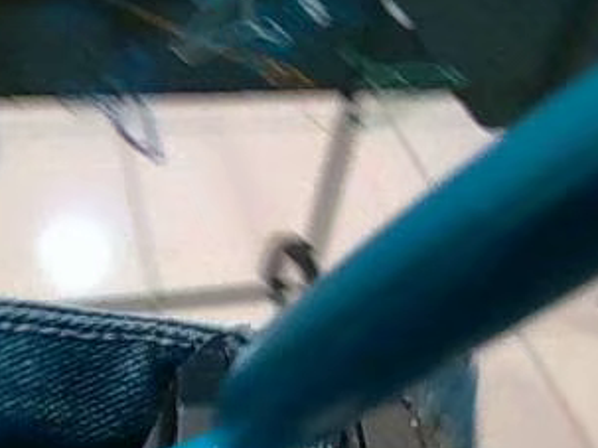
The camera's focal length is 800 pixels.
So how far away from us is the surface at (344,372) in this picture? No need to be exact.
64 mm
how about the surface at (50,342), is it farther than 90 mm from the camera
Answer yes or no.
Yes
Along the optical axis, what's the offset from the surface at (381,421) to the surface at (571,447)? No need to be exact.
972 mm
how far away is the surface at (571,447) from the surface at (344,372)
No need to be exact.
1078 mm
